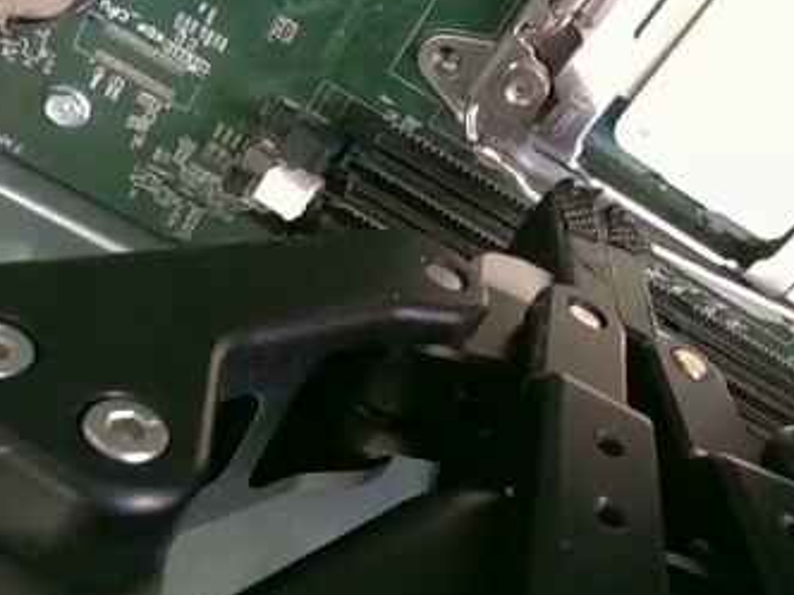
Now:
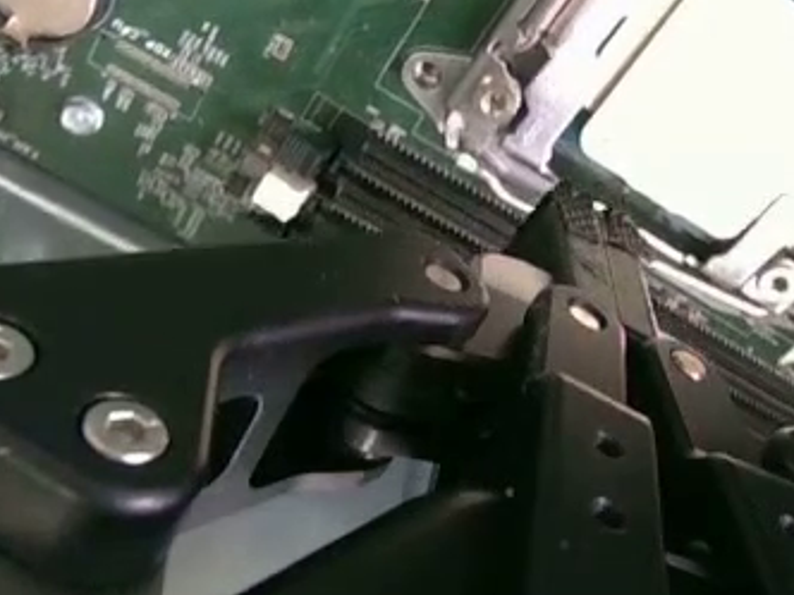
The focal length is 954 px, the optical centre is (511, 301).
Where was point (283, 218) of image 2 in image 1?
[288, 217]
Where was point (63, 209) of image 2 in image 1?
[48, 207]
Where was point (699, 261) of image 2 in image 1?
[741, 265]
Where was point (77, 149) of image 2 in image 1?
[63, 142]
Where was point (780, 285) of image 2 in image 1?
out of view
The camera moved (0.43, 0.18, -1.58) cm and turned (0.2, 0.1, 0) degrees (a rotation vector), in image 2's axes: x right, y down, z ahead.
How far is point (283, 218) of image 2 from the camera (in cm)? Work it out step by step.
Match in image 1: (288, 217)
Lens distortion: small
Corrected for the turn = (288, 217) rotated by (-0.2, -0.1, 0) degrees = (286, 220)
Shift in x = 286 - 283 = 3 px, too small to triangulate
Estimated depth ≈ 17.8 cm
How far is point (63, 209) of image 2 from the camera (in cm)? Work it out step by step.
Match in image 1: (48, 207)
Lens distortion: small
Corrected for the turn = (48, 207) rotated by (-0.2, -0.1, 0) degrees = (46, 210)
Shift in x = 46 - 63 = -17 px
Pixels from centre = 46 - 511 = -465 px
Depth = (focal length · move right - pixels from centre · move ahead) / shift = (954 · 0.43 - (-465) · (-1.58)) / (-17) = (410.22 - 734.7) / (-17) = -324.48 / (-17) = 19.1 cm
